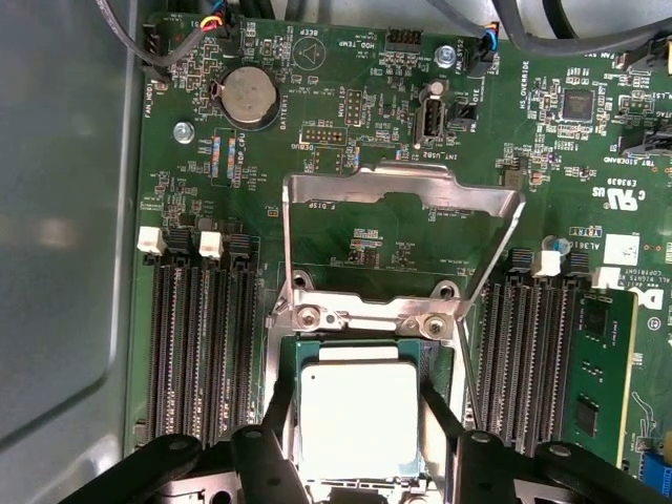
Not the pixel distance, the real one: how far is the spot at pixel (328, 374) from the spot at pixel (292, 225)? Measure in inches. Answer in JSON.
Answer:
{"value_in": 2.2}
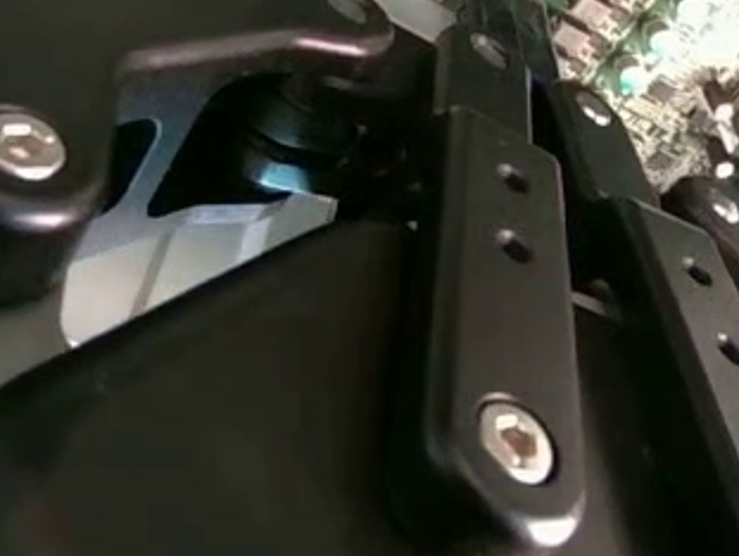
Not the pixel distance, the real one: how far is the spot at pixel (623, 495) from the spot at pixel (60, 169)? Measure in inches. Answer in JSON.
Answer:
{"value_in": 2.1}
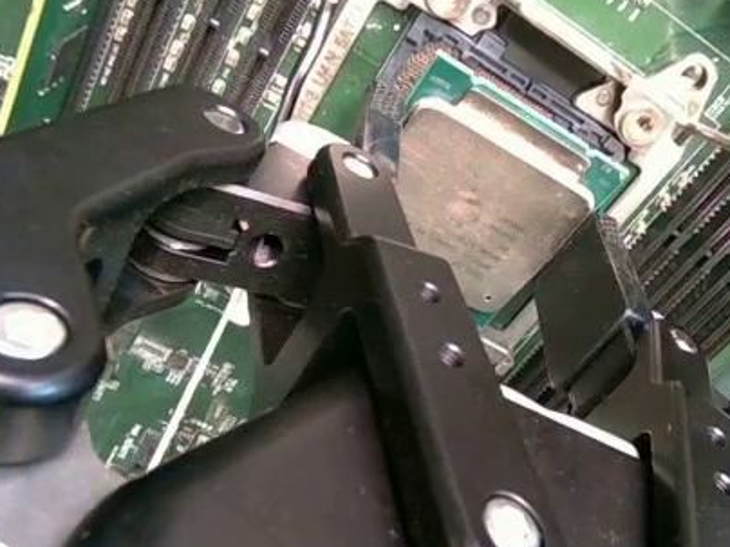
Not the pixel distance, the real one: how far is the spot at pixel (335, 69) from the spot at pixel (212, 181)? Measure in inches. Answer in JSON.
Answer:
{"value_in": 2.0}
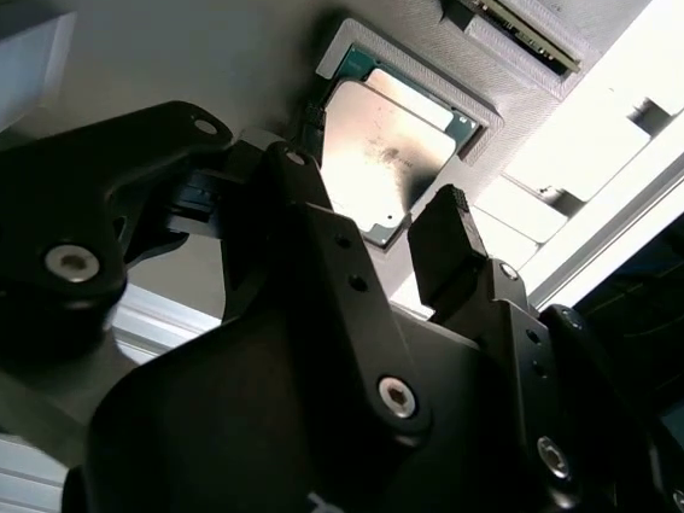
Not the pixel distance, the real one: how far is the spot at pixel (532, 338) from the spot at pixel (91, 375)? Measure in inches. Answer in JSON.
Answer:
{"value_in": 3.3}
